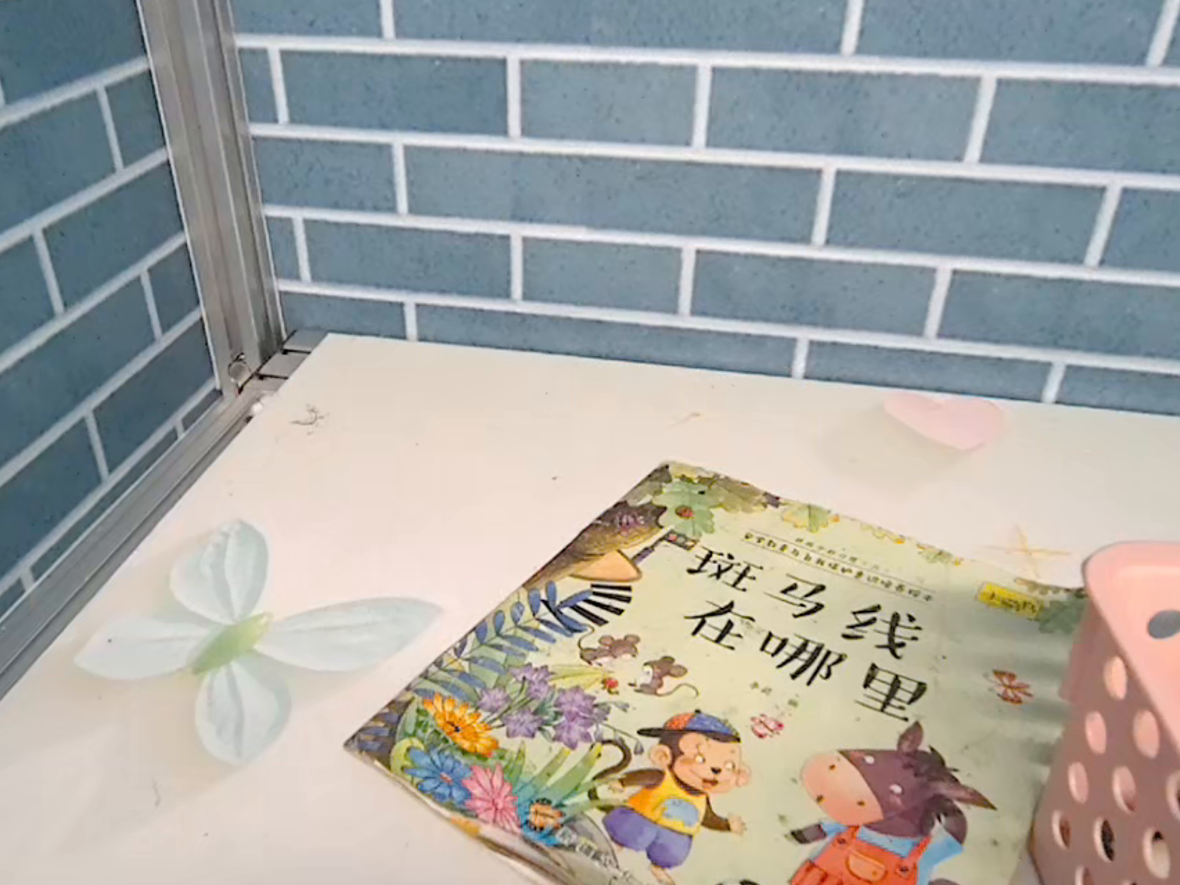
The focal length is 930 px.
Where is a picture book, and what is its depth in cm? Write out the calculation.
Location: (744, 720)
Opposite edges: (553, 557), (1013, 881)
Size in the image = √((1013 - 553)² + (881 - 557)²) = 563 px
Real size ≈ 16.7 cm
Depth = focal length · real size / size in the image = 930 · 16.7 / 563 = 27.6 cm
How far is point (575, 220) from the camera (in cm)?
48.4
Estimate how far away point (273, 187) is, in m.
0.520
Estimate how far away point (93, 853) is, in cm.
25.0
